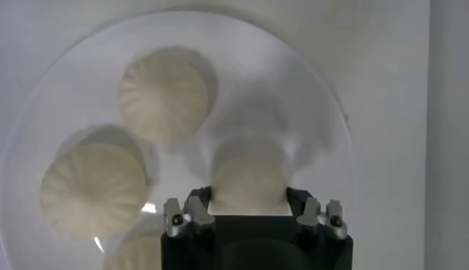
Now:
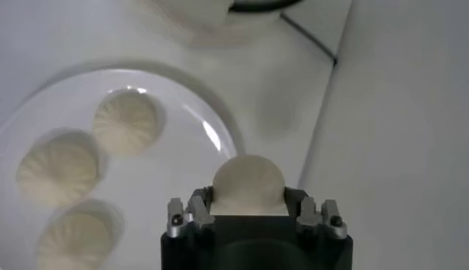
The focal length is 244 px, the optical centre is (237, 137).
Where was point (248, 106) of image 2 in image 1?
[326, 31]
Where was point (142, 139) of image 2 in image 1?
[192, 112]
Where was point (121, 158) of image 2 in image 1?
[171, 150]
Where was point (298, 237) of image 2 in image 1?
on the gripper
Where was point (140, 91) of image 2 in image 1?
[171, 46]
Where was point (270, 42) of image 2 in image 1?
out of view
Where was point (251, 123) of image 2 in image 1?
[338, 55]
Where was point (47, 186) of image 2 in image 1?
[82, 210]
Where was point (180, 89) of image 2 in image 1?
[226, 27]
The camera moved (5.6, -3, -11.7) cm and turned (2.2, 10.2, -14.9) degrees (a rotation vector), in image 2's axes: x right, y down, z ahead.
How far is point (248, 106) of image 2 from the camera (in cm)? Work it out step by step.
Same point in image 1: (326, 31)
Lens distortion: small
Without the rotation = (326, 31) rotated by (-2.2, -10.2, 14.9) degrees = (300, 66)
Disparity in x = 300 - 248 = 52 px
Pixels from centre = 300 - 237 = 63 px
Depth = (focal length * move right - pixels from centre * move ahead) / disparity = (244 * 5.6 - 63 * (-11.7)) / 52 = (1366.4 - (-737.1)) / 52 = 2103.5 / 52 = 40.5 cm
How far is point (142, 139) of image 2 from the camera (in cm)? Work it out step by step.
Same point in image 1: (192, 112)
Lens distortion: small
Without the rotation = (192, 112) rotated by (-2.2, -10.2, 14.9) degrees = (153, 103)
Disparity in y = 103 - 139 = -36 px
Pixels from centre = 103 - 137 = -34 px
Depth = (focal length * move down - pixels from centre * move ahead) / disparity = (244 * (-3) - (-34) * (-11.7)) / (-36) = (-732 - 397.8) / (-36) = -1129.8 / (-36) = 31.4 cm
